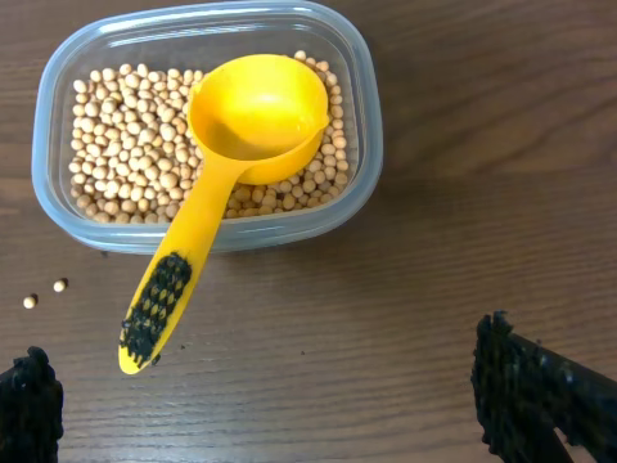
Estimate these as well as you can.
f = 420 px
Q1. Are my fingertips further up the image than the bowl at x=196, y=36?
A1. No.

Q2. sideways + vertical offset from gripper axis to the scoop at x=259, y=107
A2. The gripper should go 0.3 cm to the right and 3.9 cm up.

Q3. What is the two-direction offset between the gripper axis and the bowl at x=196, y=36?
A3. The sideways and vertical offset from the gripper's axis to the bowl at x=196, y=36 is 2.9 cm to the left and 7.3 cm up.

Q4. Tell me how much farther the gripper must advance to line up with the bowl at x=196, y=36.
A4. Approx. 16.1 cm.

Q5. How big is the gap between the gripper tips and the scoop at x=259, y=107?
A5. Around 15.6 cm to the scoop at x=259, y=107.

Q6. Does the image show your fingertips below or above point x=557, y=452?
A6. The fingertips appear above point x=557, y=452 in the image.

